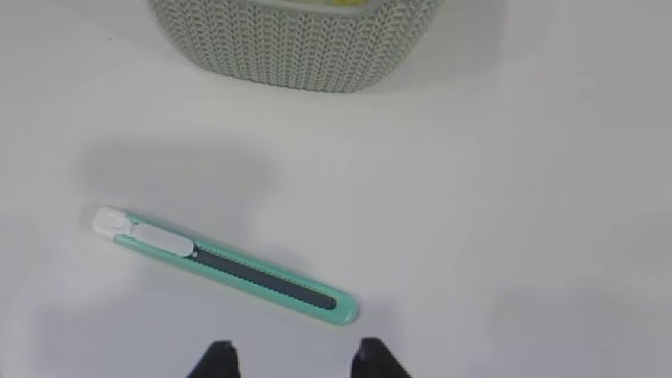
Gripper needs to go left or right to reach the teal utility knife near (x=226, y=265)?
For the teal utility knife near (x=226, y=265), it's left.
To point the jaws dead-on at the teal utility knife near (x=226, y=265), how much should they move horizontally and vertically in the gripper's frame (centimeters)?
It's 2.8 centimeters left and 5.0 centimeters down in the gripper's frame.
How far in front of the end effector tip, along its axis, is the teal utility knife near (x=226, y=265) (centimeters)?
Around 13.9 centimeters forward.
